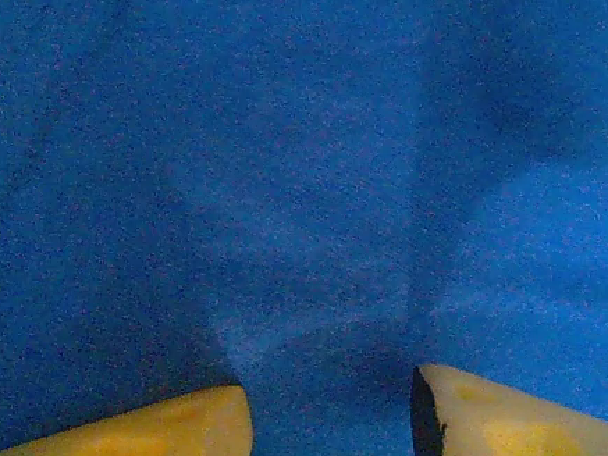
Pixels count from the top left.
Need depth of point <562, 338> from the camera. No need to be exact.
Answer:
About 10 cm from the camera.
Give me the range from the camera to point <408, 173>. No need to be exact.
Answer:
9 cm, roughly.
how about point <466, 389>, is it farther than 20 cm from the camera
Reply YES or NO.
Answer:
NO.
